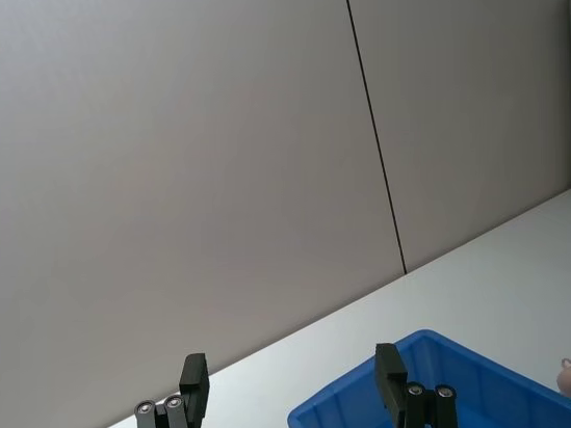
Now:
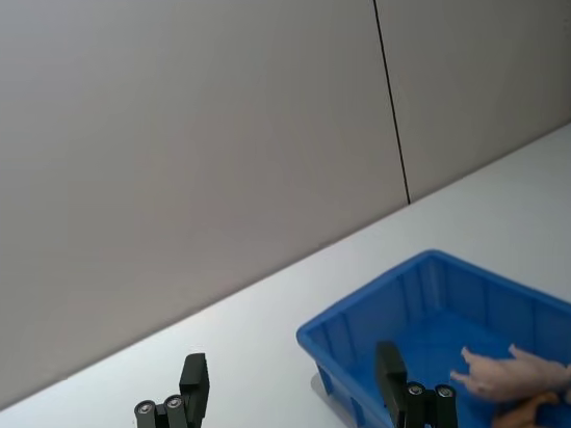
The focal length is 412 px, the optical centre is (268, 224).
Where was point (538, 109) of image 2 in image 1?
[528, 181]
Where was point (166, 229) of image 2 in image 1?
[162, 300]
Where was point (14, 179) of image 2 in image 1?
[13, 251]
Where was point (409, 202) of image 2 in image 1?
[405, 271]
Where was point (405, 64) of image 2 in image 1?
[397, 141]
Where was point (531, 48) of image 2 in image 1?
[518, 125]
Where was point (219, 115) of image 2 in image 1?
[217, 190]
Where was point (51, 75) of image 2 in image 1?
[57, 153]
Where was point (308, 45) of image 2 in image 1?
[304, 124]
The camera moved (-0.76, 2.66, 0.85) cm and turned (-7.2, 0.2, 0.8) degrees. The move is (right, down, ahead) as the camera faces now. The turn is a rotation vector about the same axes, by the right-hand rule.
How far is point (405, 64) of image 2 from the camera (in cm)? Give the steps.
Same point in image 1: (397, 141)
Lens distortion: small
Without the rotation = (397, 141) rotated by (7.2, -0.2, -0.8) degrees = (398, 84)
Disparity in y = 84 - 64 = 20 px
Pixels from centre = 84 - 224 = -140 px
Depth = (focal length * move down - pixels from centre * move ahead) / disparity = (412 * 2.66 - (-140) * 0.85) / 20 = (1095.92 - (-119)) / 20 = 1214.92 / 20 = 60.7 cm
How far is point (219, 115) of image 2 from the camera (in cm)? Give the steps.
Same point in image 1: (217, 190)
Lens distortion: small
Without the rotation = (217, 190) rotated by (7.2, -0.2, -0.8) degrees = (214, 138)
Disparity in y = 138 - 115 = 23 px
Pixels from centre = 138 - 224 = -86 px
Depth = (focal length * move down - pixels from centre * move ahead) / disparity = (412 * 2.66 - (-86) * 0.85) / 23 = (1095.92 - (-73.1)) / 23 = 1169.02 / 23 = 50.8 cm
